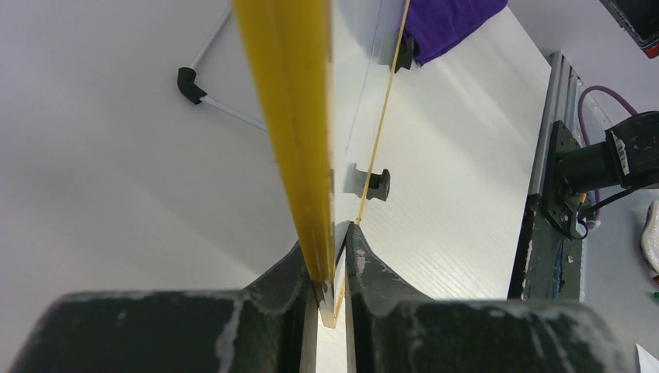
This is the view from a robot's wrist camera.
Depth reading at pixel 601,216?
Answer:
That's 20.6 in.
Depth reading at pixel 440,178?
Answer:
That's 13.3 in.
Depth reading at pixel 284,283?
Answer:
That's 3.2 in.
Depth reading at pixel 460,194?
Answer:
That's 13.7 in.
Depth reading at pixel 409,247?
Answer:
That's 11.5 in.
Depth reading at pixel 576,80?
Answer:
That's 23.6 in.
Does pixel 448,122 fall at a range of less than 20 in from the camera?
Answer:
yes
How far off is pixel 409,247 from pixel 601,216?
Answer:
Close to 16.7 in.
